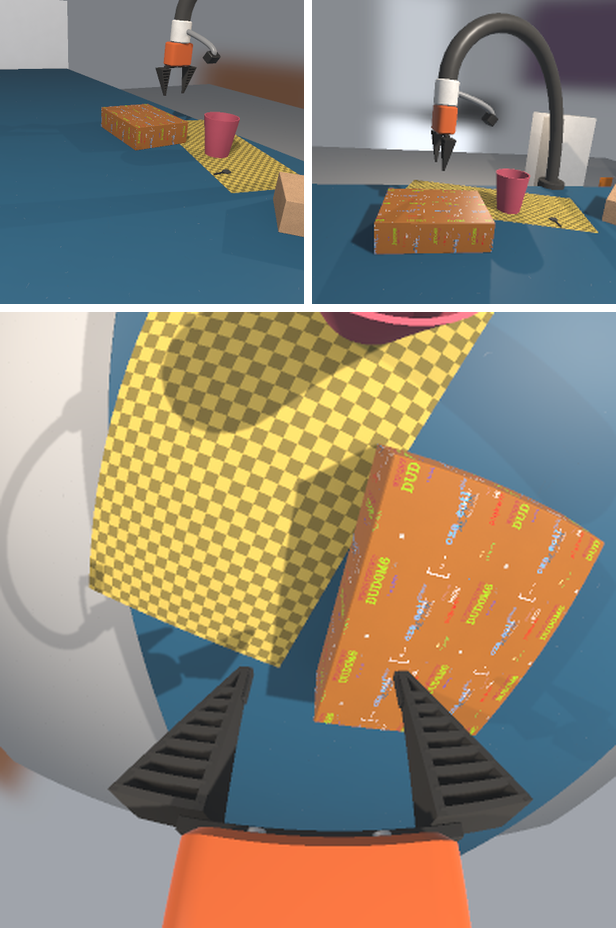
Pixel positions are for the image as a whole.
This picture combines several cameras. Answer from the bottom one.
> Where along the depth axis is pixel x=48, y=585, counting from the camera? I need it in cm. Digits only.
129.3
> what depth is the box at x=445, y=593 at
I need it in cm. Digits only.
17.9
> Is pixel x=484, y=572 less than 8 cm out from the lens?
No
> Quick one: depth of pixel x=546, y=668? I need it in cm. Digits only.
29.2
> i need the depth for pixel x=465, y=539
I need it in cm. Digits only.
15.8
